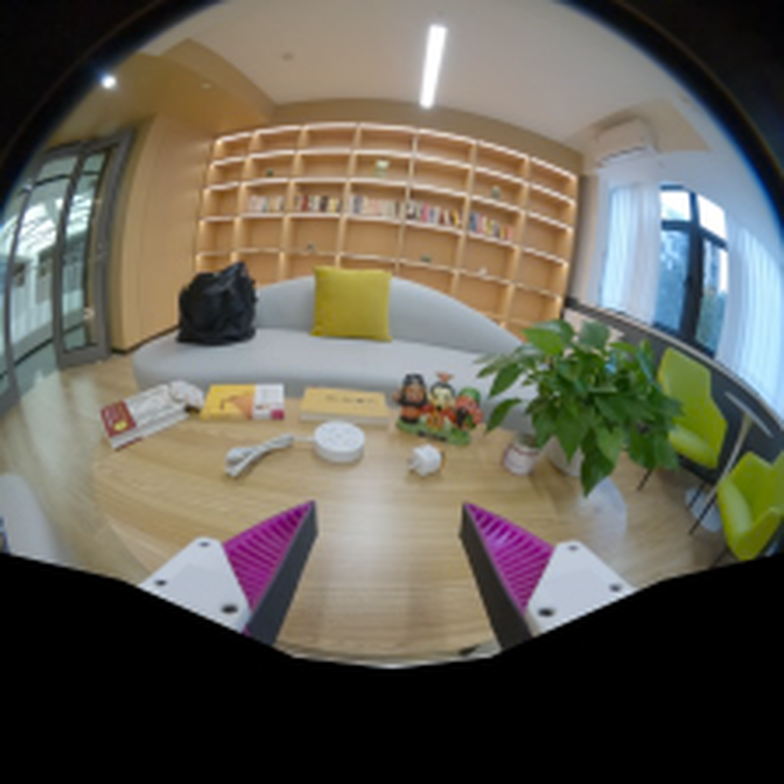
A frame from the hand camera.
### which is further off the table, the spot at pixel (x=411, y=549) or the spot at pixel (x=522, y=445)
the spot at pixel (x=522, y=445)

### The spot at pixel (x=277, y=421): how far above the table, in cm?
0.0 cm

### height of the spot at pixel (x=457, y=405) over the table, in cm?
7.9 cm

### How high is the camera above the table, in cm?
36.2 cm

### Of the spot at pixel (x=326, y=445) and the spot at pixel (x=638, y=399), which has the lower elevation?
the spot at pixel (x=326, y=445)

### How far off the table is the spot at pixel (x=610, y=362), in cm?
27.4 cm

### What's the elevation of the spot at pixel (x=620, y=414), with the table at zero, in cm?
21.5 cm

